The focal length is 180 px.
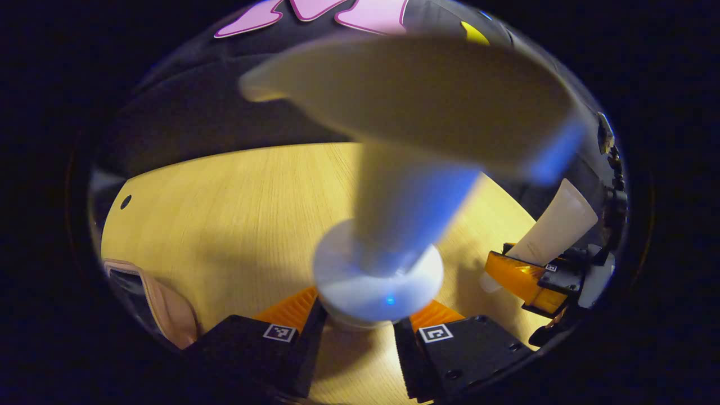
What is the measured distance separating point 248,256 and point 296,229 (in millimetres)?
67

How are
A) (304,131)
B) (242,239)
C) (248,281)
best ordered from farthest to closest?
(304,131) > (242,239) > (248,281)

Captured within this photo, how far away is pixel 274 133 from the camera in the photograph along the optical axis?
0.33 meters

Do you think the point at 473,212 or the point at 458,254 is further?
the point at 473,212

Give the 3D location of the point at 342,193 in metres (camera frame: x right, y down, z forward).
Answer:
(-0.031, -0.021, 0.262)

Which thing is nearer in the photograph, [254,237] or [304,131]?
[254,237]

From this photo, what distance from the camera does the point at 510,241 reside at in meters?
0.24

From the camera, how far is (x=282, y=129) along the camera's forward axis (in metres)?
0.33

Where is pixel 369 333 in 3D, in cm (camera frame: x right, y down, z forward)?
(0.5, 12.5, 12.1)

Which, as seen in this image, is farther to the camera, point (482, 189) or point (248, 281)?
point (482, 189)

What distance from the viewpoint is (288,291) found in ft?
0.47

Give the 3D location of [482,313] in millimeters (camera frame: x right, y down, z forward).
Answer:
(138, 141, 140)

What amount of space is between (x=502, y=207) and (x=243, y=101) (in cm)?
58.3

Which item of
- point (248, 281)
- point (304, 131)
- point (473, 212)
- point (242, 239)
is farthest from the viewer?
point (304, 131)

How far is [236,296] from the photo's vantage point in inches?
4.81

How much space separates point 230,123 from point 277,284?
0.35 m

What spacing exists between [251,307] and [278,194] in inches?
6.87

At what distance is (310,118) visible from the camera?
32.6 centimetres

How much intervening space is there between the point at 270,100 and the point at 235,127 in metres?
0.10

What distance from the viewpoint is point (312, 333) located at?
0.07 meters

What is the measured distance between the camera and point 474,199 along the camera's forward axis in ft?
1.03

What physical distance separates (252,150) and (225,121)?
108 millimetres

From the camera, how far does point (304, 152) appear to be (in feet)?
1.13
